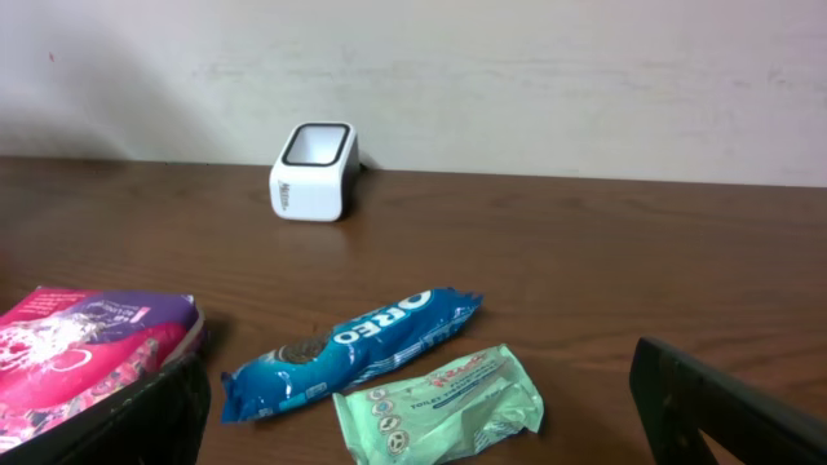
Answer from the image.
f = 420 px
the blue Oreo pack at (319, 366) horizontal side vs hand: Left
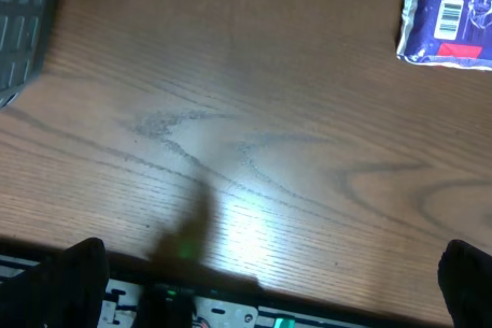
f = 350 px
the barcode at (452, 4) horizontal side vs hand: Right
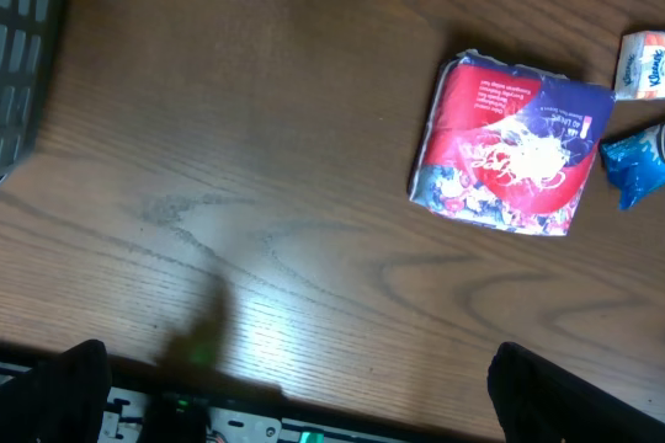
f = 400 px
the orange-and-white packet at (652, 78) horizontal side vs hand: Right
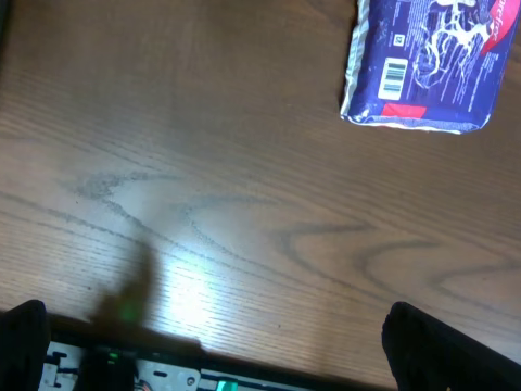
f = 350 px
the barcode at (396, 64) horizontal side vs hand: Right
